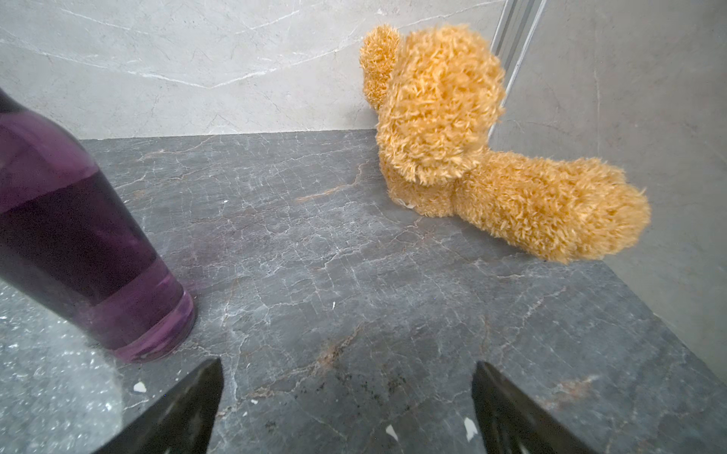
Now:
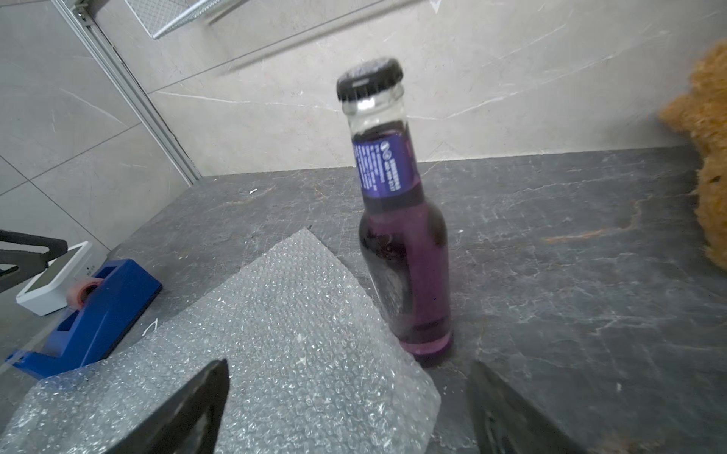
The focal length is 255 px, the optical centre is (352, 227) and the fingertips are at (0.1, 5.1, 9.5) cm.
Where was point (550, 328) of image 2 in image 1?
[292, 273]
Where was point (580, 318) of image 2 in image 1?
[315, 259]
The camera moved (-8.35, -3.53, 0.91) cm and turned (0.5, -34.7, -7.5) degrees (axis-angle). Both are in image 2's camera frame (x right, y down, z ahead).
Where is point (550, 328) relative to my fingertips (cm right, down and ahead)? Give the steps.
Match in image 1: (292, 273)
Lens distortion: small
Corrected for the turn = (292, 273) rotated by (-0.5, 34.7, 7.5) degrees = (446, 279)
Shift in x = 446 − 550 = -104 px
Pixels from centre = 446 − 352 = 94 px
Depth = (focal length × move right − pixels from centre × move ahead) ÷ shift = (255 × (-8.35) − 94 × 0.91) ÷ (-104) = (-2129.25 − 85.54) ÷ (-104) = -2214.79 ÷ (-104) = 21.3 cm
Right of the camera ≈ 16.6 cm
Down from the camera ≈ 7.9 cm
From the fingertips = (right, down, depth) − fingertips = (16.6, 7.9, 21.3) − (0.1, 5.1, 9.5) = (16.5, 2.8, 11.8) cm
Would closing now pinch that exact spot? no
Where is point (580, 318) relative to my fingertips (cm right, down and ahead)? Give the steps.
Match in image 1: (315, 259)
Lens distortion: small
Corrected for the turn = (315, 259) rotated by (-0.5, 34.7, 7.5) degrees = (474, 270)
Shift in x = 474 − 580 = -106 px
Pixels from centre = 474 − 352 = 122 px
Depth = (focal length × move right − pixels from centre × move ahead) ÷ shift = (255 × (-8.35) − 122 × 0.91) ÷ (-106) = (-2129.25 − 111.02) ÷ (-106) = -2240.27 ÷ (-106) = 21.1 cm
Right of the camera ≈ 19.0 cm
Down from the camera ≈ 7.1 cm
From the fingertips = (right, down, depth) − fingertips = (19.0, 7.1, 21.1) − (0.1, 5.1, 9.5) = (18.9, 2.0, 11.6) cm
Would closing now pinch that exact spot? no
